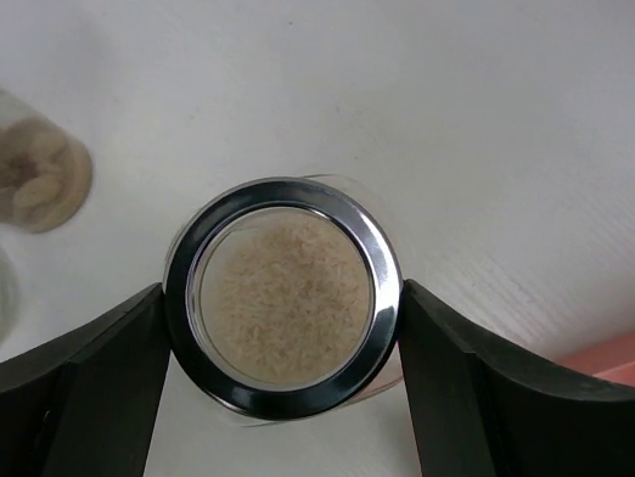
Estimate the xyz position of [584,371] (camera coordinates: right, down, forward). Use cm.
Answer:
(10.6, 5.3, 19.4)

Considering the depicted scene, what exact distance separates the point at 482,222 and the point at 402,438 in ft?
0.372

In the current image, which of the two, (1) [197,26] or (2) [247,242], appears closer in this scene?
(2) [247,242]

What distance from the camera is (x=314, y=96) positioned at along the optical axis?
0.890ft

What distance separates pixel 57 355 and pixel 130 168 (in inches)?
8.09

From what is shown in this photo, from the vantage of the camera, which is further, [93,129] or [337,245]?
[93,129]

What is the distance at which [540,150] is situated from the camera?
0.824 ft

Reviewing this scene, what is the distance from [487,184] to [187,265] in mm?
173

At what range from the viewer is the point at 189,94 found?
281 mm

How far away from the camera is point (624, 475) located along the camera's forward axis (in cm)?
5.1

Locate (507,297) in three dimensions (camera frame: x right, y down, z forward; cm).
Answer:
(9.3, 2.9, 23.8)

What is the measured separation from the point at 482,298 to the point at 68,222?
231 millimetres

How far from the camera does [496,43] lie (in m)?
0.267

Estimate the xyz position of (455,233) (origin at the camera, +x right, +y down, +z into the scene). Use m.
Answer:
(0.070, -0.003, 0.247)

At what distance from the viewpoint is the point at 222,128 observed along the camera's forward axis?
0.897 feet

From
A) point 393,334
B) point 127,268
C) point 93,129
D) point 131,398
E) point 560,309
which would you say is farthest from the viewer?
point 93,129

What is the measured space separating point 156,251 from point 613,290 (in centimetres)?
23.3

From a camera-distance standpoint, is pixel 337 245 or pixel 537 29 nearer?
pixel 337 245

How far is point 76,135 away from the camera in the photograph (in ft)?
0.932

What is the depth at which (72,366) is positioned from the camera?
3.27 inches

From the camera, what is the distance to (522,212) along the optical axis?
0.246 m

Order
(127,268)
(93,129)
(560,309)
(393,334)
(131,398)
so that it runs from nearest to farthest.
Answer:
(131,398), (393,334), (560,309), (127,268), (93,129)

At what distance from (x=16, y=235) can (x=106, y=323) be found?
0.697 ft
